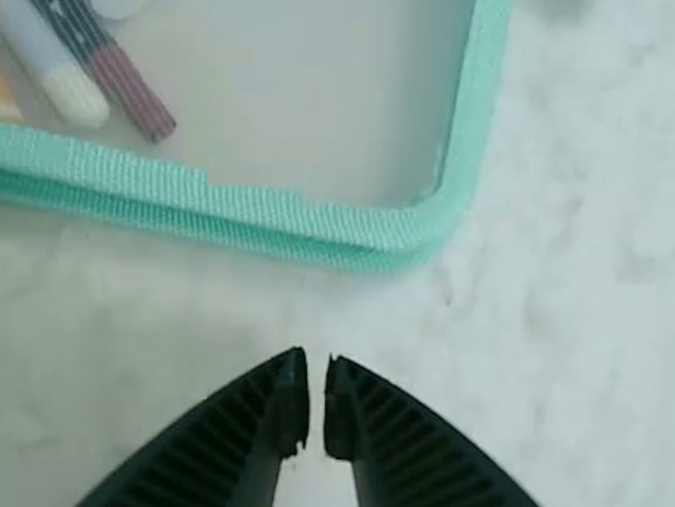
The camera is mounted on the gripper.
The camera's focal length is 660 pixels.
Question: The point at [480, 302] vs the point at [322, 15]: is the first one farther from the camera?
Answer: no

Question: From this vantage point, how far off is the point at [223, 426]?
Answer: 11.1 cm

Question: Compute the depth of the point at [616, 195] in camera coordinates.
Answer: 17.3 cm

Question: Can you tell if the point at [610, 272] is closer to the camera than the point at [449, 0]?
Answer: yes

